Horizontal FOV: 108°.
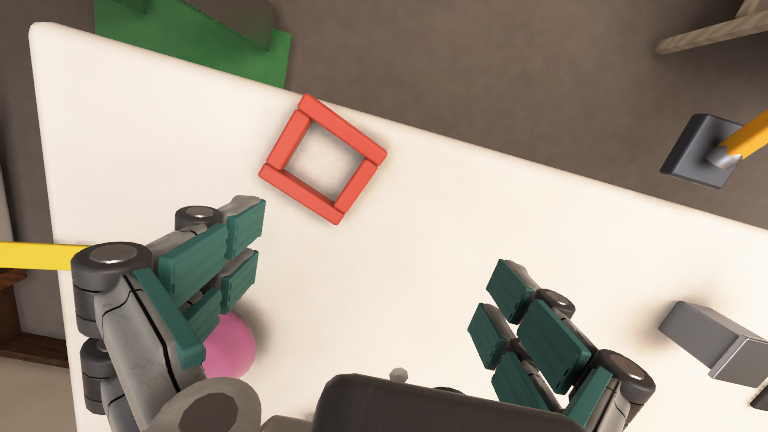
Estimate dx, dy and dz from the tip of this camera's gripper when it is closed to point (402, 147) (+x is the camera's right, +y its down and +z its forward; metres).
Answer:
(0.022, -0.092, 0.112)

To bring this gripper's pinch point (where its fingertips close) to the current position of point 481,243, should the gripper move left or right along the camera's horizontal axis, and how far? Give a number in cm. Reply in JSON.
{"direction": "right", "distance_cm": 10.7}

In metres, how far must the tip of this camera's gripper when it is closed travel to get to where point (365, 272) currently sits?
0.159

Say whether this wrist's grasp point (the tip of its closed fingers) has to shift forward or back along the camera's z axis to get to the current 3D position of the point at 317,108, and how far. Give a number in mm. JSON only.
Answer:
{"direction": "forward", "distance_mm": 83}

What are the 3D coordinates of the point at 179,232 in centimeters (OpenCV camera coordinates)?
(-6.6, 0.5, 9.0)

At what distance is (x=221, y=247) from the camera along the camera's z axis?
10.1cm

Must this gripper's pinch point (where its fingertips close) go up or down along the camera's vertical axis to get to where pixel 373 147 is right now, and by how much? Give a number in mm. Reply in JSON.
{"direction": "up", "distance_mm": 88}

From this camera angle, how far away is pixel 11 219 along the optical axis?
1.103 m

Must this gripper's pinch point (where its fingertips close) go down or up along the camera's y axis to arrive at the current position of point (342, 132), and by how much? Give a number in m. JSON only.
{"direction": "up", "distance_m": 0.099}

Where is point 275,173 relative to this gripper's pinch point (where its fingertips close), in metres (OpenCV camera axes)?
(-0.092, -0.066, 0.101)

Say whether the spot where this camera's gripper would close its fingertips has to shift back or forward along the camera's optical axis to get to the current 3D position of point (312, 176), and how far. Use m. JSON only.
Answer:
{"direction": "forward", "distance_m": 0.120}

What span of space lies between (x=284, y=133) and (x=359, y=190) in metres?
0.080

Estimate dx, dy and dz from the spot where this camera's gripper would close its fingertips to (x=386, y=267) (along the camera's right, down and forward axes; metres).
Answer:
(0.007, 0.027, 0.153)

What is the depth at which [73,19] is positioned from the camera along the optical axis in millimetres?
885

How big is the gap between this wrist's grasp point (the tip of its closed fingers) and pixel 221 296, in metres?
0.070

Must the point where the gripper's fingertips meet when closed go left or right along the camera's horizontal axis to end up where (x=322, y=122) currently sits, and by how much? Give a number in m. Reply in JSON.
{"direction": "left", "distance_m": 0.047}

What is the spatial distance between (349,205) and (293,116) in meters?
0.089

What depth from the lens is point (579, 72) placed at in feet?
3.111

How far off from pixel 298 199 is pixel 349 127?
0.080 m

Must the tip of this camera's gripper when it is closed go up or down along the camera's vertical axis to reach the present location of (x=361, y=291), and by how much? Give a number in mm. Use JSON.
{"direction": "down", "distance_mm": 56}
